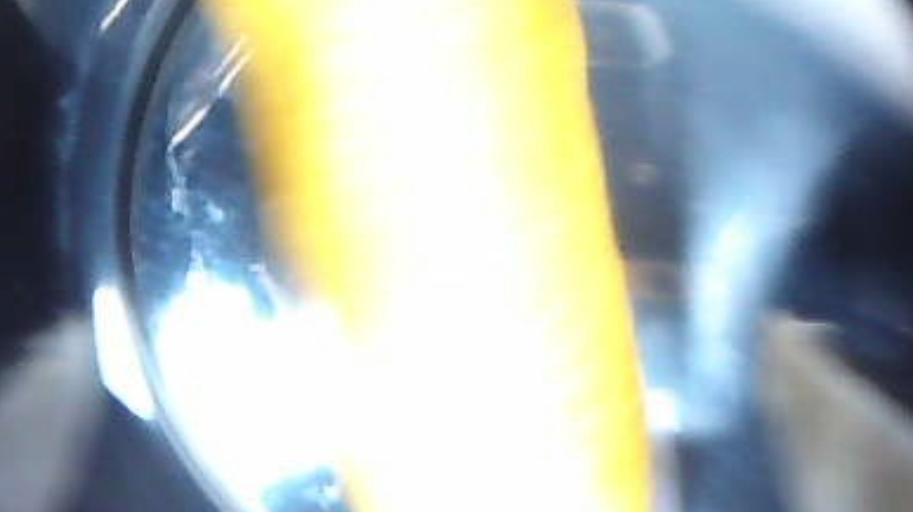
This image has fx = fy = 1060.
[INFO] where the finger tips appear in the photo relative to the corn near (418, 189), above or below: below
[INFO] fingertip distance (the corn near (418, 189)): 2.7 cm
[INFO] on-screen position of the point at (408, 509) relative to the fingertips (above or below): below
